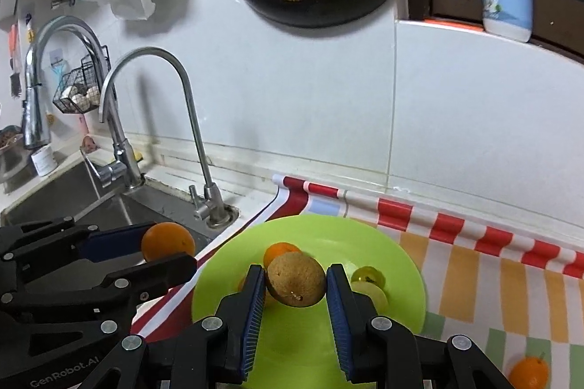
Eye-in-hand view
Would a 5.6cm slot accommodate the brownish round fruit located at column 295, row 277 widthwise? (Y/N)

Y

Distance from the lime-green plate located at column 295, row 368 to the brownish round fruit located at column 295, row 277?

12.5cm

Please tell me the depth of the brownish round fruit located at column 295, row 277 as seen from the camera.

11.0cm

